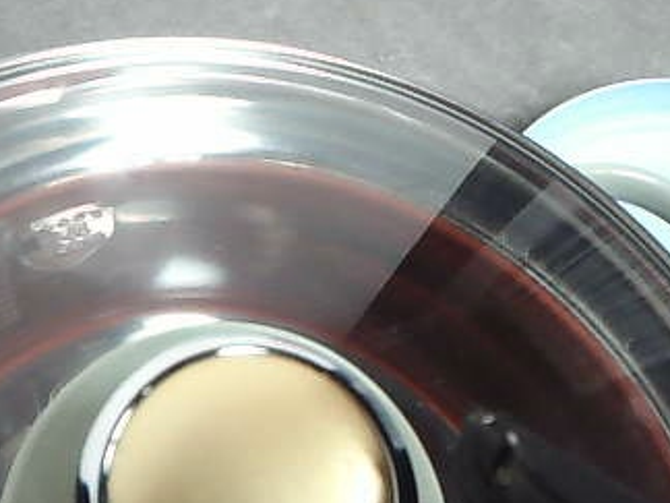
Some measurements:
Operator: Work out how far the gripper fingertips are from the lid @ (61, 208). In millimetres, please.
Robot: 114 millimetres
